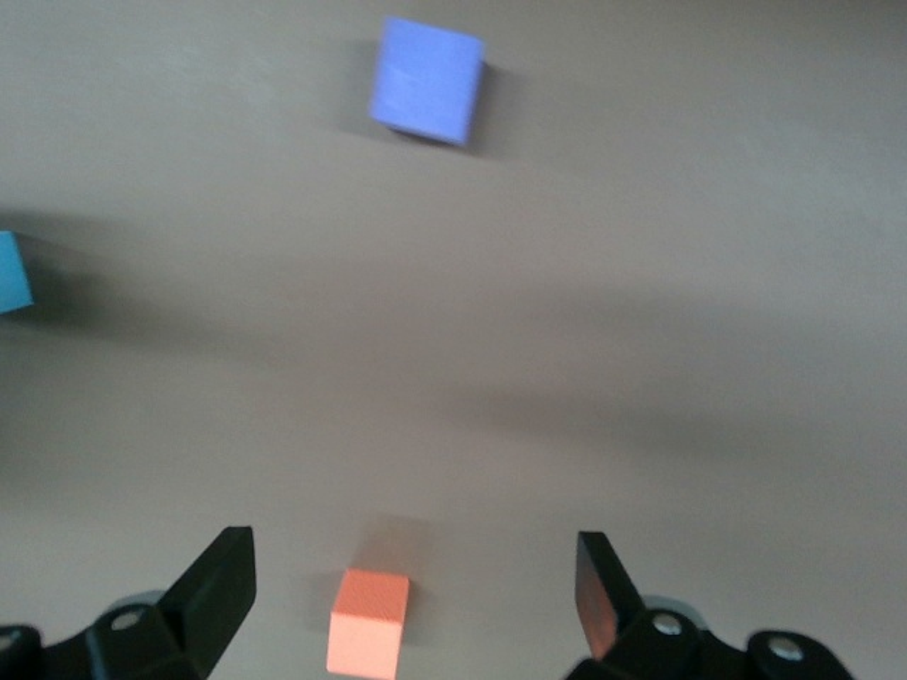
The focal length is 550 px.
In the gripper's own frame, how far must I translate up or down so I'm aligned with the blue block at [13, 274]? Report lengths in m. Up 0.082 m.
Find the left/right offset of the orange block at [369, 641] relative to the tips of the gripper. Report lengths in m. Left 0.062 m.
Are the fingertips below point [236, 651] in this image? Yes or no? No.
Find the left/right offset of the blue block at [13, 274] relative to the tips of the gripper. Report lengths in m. Left 0.337 m.
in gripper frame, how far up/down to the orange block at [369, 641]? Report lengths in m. Down 0.230 m.
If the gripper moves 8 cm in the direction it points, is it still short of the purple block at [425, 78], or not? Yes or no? Yes.
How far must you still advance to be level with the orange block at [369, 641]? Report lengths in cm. 27.9 cm.
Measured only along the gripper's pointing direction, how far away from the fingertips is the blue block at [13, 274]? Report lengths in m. 0.280 m.
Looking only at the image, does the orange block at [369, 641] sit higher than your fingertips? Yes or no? No.
